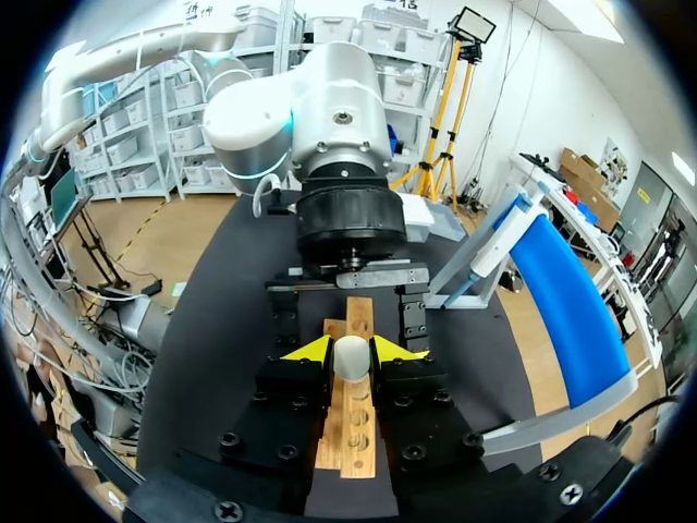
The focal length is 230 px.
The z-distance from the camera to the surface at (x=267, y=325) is 360 mm.
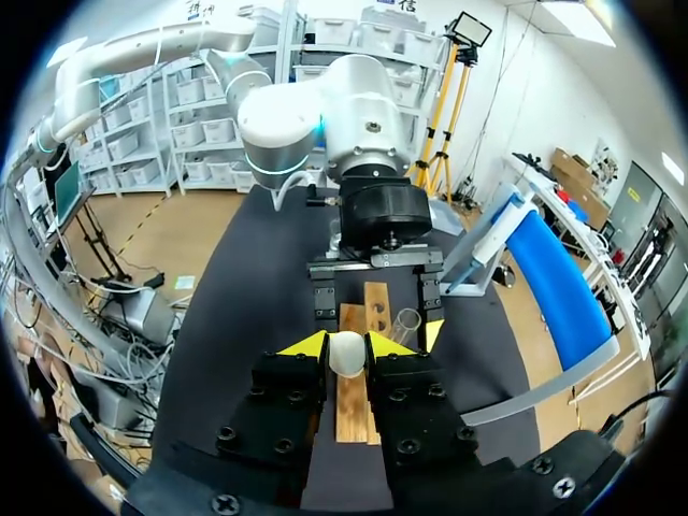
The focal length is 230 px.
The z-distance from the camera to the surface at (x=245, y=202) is 622 mm.
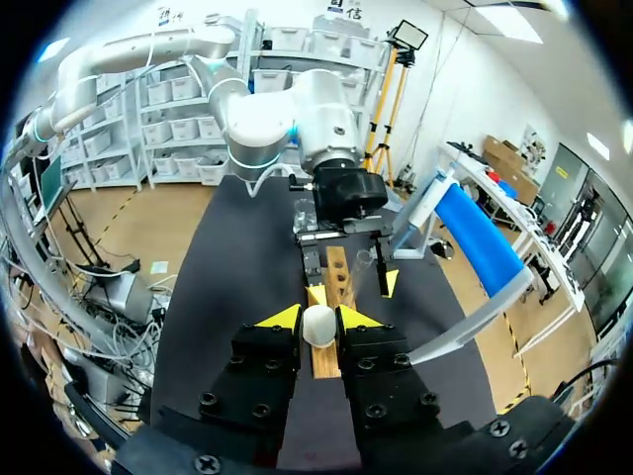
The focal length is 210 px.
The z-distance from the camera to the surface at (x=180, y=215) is 1603 mm.
